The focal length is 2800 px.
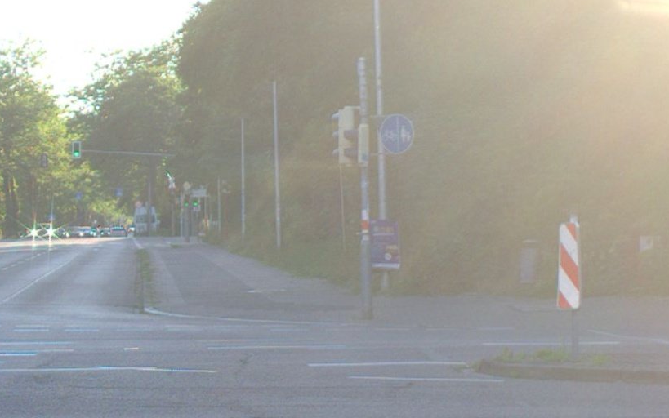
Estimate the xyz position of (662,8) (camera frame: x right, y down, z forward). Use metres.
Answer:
(5.09, -3.10, 43.95)

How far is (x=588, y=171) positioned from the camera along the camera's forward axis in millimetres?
47178

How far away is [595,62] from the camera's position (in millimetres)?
45497

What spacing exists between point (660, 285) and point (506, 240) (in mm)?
3768

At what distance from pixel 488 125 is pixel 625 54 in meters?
3.96

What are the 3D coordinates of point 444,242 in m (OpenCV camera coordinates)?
(1.99, 0.60, 50.49)

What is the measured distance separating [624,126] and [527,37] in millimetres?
2945

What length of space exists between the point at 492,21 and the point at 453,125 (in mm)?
8146

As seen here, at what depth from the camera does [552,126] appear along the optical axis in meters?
47.6

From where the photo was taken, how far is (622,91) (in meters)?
49.9

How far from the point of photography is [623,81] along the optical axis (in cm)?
4682

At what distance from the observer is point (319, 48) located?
5732cm

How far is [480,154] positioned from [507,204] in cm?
130

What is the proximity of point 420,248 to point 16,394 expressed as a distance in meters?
27.4

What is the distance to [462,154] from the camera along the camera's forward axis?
161ft

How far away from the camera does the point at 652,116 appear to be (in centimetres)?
4734

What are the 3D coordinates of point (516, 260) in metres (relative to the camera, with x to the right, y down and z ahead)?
(3.08, 0.86, 47.58)

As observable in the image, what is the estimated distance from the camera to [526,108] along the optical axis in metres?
47.8
